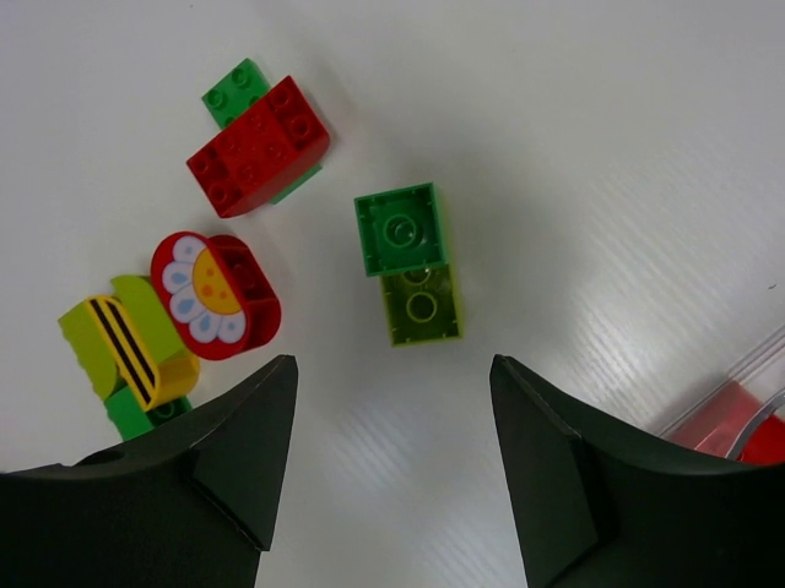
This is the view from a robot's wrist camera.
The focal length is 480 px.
From the camera's view, the red brick seen at (256, 147) is not on which side of the green brick seen at (401, 227): right or left?
[a] left [b] right
Answer:
[b] right
Which horizontal direction in the camera image points from the red brick seen at (256, 147) toward the lime brick seen at (421, 304): right or left?
[a] left [b] right
Answer:
[b] right
